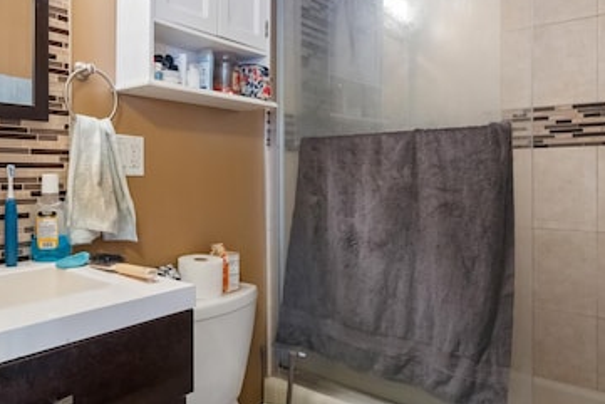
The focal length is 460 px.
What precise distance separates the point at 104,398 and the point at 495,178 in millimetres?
1194

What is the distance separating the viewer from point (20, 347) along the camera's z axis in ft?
1.95

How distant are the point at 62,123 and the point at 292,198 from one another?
3.16 ft

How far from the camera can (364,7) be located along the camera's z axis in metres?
1.63

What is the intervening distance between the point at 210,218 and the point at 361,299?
599 mm

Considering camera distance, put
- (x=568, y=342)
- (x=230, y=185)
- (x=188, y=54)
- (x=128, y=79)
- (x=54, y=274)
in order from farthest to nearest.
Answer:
1. (x=568, y=342)
2. (x=230, y=185)
3. (x=188, y=54)
4. (x=128, y=79)
5. (x=54, y=274)

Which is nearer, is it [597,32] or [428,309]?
[428,309]

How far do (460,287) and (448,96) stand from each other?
586 millimetres

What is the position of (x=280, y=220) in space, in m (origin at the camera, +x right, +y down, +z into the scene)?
(-0.10, 0.07, 1.89)

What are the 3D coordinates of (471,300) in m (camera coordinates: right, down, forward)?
(0.49, 0.29, 1.47)

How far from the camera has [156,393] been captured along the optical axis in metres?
0.82

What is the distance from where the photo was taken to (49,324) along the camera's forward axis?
2.06ft

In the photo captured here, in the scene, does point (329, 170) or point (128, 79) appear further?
point (329, 170)

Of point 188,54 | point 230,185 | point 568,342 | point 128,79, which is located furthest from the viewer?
point 568,342

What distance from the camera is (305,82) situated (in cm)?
181

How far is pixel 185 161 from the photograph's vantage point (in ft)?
4.93

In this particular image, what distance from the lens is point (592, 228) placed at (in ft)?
6.60

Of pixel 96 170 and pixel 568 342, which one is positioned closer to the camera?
pixel 96 170

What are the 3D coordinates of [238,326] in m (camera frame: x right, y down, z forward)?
(-0.21, 0.38, 1.42)

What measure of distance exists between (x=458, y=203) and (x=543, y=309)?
0.94 meters

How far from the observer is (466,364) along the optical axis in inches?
58.3

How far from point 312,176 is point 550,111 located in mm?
1067

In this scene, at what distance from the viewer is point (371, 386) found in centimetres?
169
